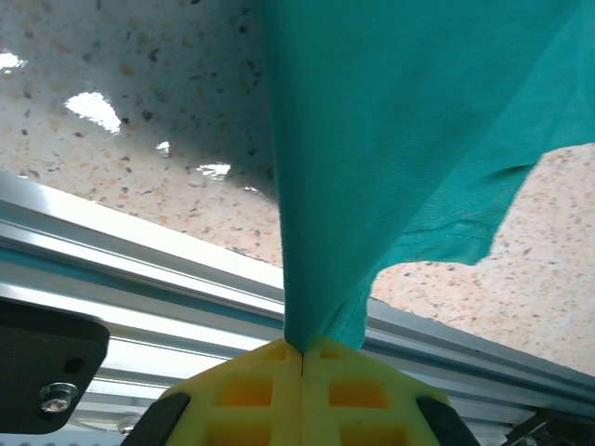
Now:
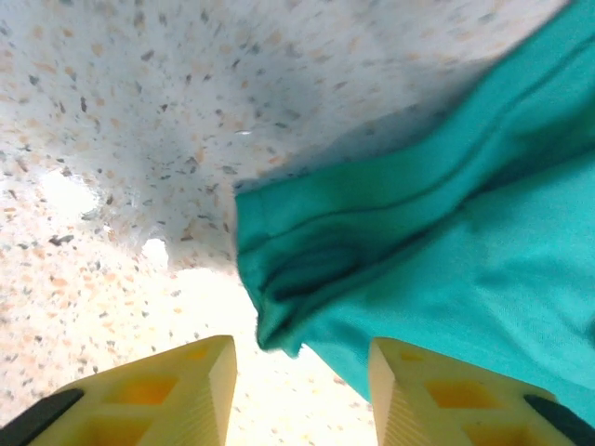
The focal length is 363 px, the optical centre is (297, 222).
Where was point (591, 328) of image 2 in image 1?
out of view
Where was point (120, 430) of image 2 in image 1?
on the gripper
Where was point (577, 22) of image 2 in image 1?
out of view
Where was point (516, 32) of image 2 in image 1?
out of view
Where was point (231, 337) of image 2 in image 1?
on the gripper
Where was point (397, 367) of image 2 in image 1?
on the gripper
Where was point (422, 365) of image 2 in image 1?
on the gripper
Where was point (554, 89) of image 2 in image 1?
out of view
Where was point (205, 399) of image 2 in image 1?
on the gripper
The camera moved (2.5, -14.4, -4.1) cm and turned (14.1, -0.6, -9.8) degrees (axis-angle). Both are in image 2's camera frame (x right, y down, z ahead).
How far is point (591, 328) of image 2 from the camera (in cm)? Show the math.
In image 1: out of view, so can't triangulate
Estimated depth ≈ 13.0 cm
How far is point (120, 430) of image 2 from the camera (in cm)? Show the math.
In image 1: it moves with the camera, so can't triangulate
Estimated depth ≈ 5.8 cm
